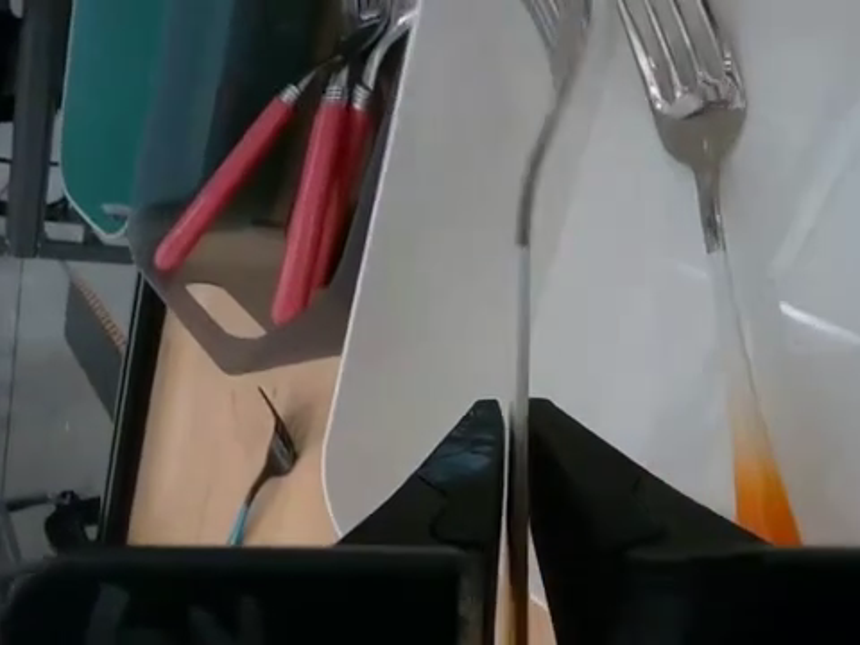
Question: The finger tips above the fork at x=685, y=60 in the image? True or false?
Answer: false

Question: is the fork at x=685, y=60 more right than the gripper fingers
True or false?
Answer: true

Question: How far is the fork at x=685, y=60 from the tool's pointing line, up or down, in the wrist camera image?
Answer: up 71mm

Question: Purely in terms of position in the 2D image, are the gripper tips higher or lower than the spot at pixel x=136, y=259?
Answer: lower

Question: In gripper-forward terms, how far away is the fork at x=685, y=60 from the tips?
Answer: 83mm

